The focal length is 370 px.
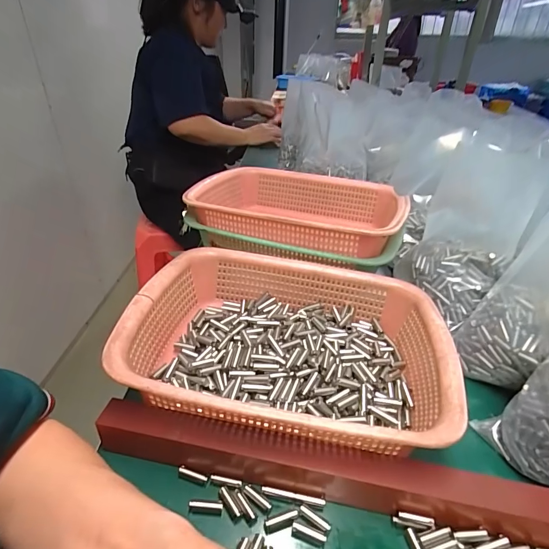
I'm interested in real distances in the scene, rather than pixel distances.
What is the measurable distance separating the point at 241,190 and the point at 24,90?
942 mm

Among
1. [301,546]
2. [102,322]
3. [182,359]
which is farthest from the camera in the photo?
[102,322]

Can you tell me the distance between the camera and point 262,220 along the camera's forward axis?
18.00 inches

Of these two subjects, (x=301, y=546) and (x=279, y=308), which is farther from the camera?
(x=279, y=308)

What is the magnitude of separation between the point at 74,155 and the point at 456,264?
4.281 feet

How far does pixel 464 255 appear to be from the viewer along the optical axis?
44.0 cm

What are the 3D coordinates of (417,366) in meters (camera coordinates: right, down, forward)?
(0.144, 0.093, 0.370)

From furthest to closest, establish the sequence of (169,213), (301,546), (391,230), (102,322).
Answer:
1. (102,322)
2. (169,213)
3. (391,230)
4. (301,546)

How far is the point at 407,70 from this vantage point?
1.842m

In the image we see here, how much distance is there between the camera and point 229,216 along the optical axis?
0.472 meters

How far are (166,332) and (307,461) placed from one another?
201 millimetres

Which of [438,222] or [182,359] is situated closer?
[182,359]

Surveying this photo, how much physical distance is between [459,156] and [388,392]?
341mm

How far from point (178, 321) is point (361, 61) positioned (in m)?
1.496

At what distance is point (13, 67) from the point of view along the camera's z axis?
107.9 centimetres

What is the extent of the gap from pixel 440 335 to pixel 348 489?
16.2cm

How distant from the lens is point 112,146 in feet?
3.923

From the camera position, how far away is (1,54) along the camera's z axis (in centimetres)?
103.9

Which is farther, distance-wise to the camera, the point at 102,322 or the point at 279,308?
the point at 102,322

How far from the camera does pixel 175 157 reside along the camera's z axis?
1135 mm

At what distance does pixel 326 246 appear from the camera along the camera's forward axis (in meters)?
0.454

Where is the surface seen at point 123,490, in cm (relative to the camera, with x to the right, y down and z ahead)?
(-9.8, 14.0, 23.9)

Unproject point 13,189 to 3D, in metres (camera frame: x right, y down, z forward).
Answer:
(-0.959, -0.313, 1.350)
